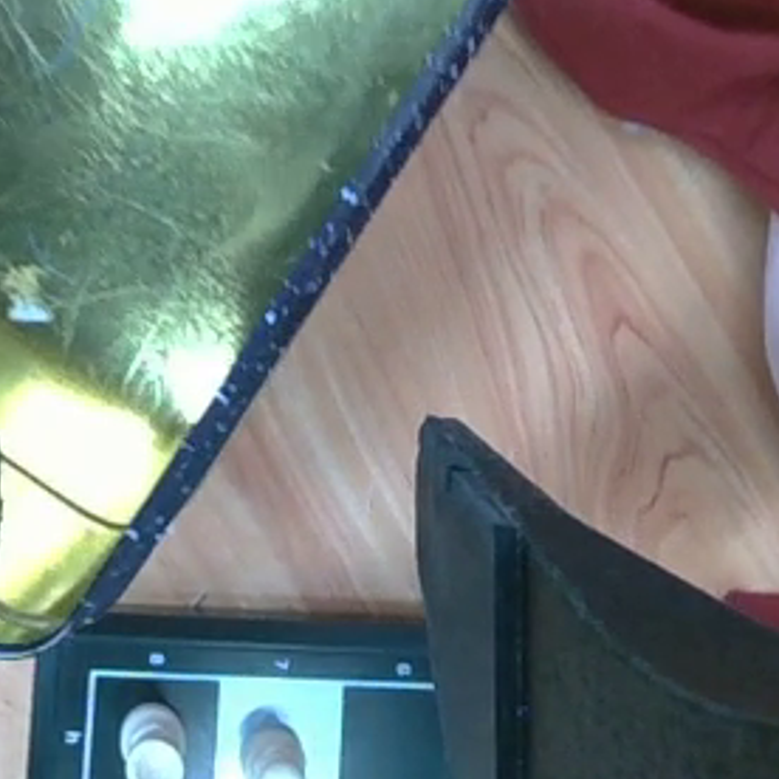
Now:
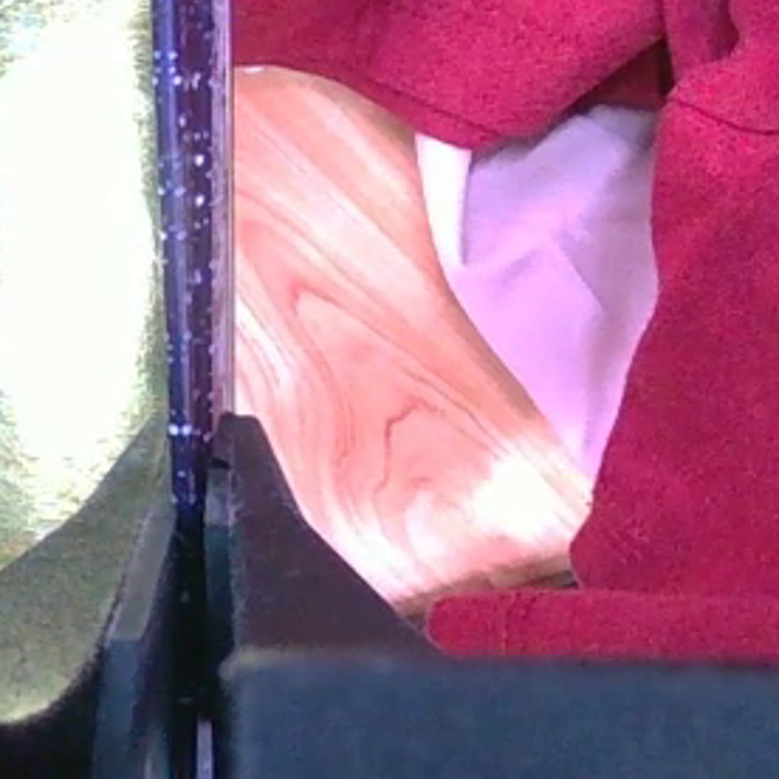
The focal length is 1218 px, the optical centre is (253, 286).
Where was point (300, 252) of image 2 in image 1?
[629, 291]
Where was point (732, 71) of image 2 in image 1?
out of view
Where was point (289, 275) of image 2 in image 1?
[615, 308]
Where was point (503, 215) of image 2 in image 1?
out of view
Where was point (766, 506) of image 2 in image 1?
out of view
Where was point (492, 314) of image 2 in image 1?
out of view
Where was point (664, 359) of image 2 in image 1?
out of view
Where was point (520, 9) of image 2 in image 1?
out of view
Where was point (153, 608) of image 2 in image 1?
on the gripper
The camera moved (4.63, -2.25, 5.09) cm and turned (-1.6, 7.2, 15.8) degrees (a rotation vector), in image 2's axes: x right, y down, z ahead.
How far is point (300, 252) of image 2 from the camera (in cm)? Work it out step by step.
Match in image 1: (629, 291)
Lens distortion: small
With the camera's turn undone = (629, 291) rotated by (1.6, -7.2, -15.8) degrees = (452, 179)
Parallax in x = 452 − 300 = 152 px
Pixels from centre = 452 − 253 = 199 px
Depth = (focal length × move right − pixels from centre × move ahead) ÷ parallax = (1218 × 4.63 − 199 × 5.09) ÷ 152 = (5639.34 − 1012.91) ÷ 152 = 4626.43 ÷ 152 = 30.4 cm
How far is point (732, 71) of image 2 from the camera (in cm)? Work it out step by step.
Match in image 1: out of view, so can't triangulate
Estimated depth ≈ 20.1 cm
